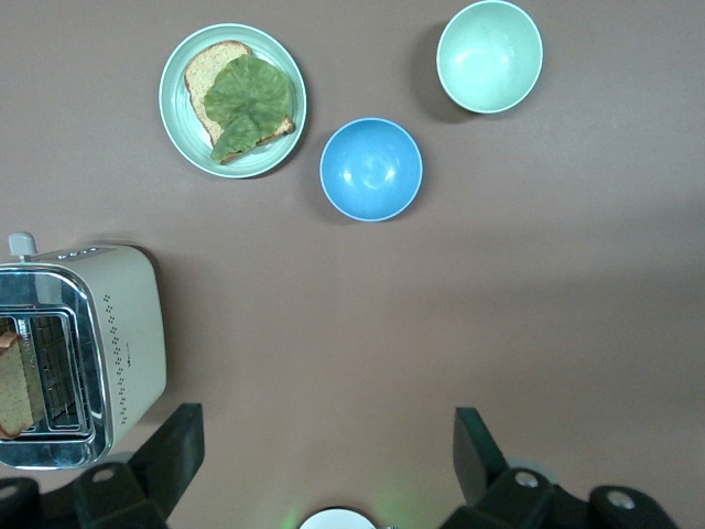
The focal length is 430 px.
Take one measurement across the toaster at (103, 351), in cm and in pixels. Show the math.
Real size: about 17.8 cm
Opposite edges: (26, 351), (164, 351)
Size in pixels = 164 - 26 = 138 px
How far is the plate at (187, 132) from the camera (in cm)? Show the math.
Real size: about 20.0 cm
Opposite edges: (178, 46), (287, 155)
Size in pixels = sqrt((287 - 178)^2 + (155 - 46)^2) = 154 px
Distance from the camera = focal length * real size / size in pixels = 430 * 20.0 / 154 = 55.8 cm
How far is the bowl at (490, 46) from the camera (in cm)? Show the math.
Real size: about 13.6 cm
Opposite edges: (436, 56), (542, 56)
Size in pixels = 542 - 436 = 106 px
Distance from the camera = focal length * real size / size in pixels = 430 * 13.6 / 106 = 55.2 cm
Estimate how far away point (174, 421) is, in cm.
13.4
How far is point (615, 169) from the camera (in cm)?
61.9
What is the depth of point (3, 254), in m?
0.636
